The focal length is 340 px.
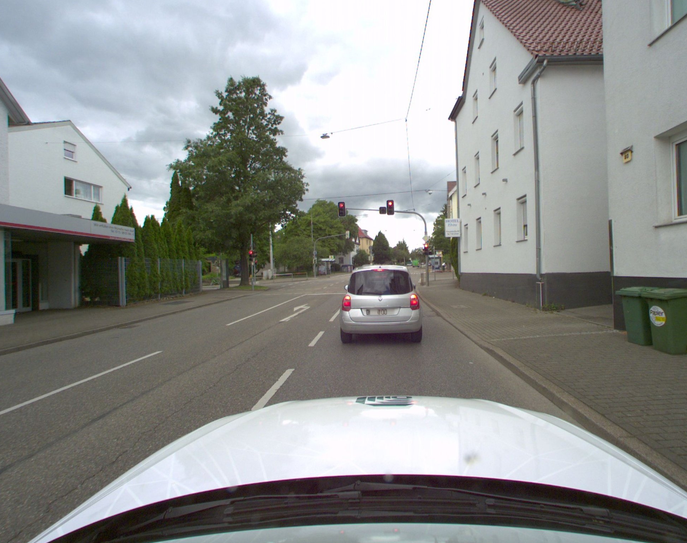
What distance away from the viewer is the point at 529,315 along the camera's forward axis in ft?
28.6

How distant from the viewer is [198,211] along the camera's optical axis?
3273 cm

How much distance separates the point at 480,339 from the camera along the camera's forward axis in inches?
259

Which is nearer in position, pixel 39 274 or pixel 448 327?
pixel 448 327

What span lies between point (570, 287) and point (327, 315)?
724cm

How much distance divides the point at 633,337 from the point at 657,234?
69.0 inches

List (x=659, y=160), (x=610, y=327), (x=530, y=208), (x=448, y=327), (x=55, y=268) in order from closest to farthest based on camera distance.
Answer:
(x=659, y=160)
(x=610, y=327)
(x=448, y=327)
(x=530, y=208)
(x=55, y=268)

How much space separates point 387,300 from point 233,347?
3142mm

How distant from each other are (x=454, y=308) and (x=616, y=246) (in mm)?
5382

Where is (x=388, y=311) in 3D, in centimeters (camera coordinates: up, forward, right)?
(-76, 660, 90)

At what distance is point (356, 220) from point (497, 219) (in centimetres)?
6052

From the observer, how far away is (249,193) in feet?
82.8

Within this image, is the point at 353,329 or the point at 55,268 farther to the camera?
the point at 55,268

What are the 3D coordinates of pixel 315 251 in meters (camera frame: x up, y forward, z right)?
(2.81, 50.34, -3.64)

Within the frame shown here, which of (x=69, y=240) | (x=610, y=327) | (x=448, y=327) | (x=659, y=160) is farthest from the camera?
(x=69, y=240)

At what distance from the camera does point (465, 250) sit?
1790 centimetres

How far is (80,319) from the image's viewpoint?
12.5 meters

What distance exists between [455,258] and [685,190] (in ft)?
46.3

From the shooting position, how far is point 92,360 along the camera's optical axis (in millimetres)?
6871

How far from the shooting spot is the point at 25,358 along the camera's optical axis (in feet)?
25.2

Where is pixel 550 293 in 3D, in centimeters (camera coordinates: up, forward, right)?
(-62, 924, 594)

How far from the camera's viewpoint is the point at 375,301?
657 cm

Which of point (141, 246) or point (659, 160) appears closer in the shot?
point (659, 160)
